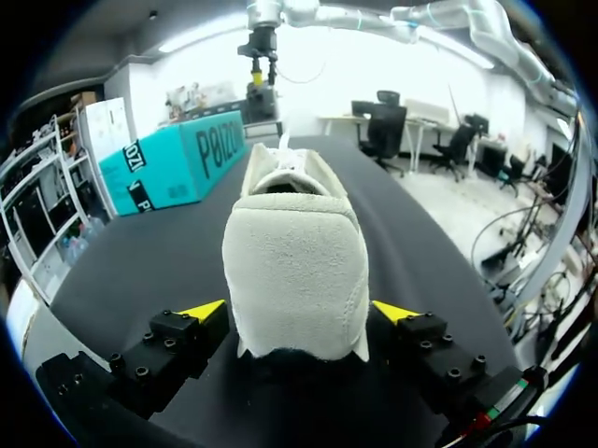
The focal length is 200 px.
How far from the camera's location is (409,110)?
8.265 ft

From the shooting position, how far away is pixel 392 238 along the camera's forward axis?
215mm

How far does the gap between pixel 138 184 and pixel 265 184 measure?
378 millimetres

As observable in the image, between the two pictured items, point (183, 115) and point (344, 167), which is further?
point (183, 115)

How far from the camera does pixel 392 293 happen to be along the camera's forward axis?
0.155 metres

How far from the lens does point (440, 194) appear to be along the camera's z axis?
192.3 cm

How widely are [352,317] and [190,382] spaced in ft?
0.440

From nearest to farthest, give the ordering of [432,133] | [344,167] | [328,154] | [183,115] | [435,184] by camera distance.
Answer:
1. [344,167]
2. [328,154]
3. [435,184]
4. [183,115]
5. [432,133]

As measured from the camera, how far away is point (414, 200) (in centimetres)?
29.1

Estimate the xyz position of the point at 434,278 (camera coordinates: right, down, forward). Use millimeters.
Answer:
(134, 49, 159)

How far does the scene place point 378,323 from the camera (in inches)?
3.77

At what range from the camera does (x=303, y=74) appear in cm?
223.5

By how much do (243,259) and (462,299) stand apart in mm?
195

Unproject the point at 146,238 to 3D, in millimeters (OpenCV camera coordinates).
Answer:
(-261, 15, 259)

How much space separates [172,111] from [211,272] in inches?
146.24

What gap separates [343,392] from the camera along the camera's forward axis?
93 mm

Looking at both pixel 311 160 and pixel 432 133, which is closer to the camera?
pixel 311 160

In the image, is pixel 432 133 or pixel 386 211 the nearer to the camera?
pixel 386 211

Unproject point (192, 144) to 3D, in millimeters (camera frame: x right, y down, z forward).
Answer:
(-205, -163, 309)

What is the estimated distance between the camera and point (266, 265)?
2.25 inches

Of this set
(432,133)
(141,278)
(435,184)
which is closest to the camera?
(141,278)

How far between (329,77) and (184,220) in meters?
3.055

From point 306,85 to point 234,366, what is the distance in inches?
124.26
